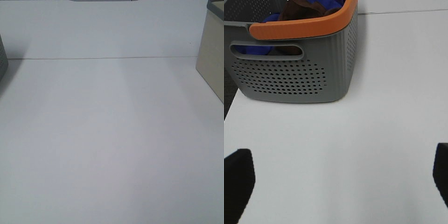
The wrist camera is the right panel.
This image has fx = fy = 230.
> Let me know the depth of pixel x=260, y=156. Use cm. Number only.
41.8
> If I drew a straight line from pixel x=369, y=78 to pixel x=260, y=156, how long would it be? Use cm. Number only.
28.0
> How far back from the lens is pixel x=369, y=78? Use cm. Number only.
51.7
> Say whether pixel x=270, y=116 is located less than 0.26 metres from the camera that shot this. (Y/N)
N
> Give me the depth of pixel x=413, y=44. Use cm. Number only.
57.9
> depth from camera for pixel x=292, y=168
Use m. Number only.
0.398
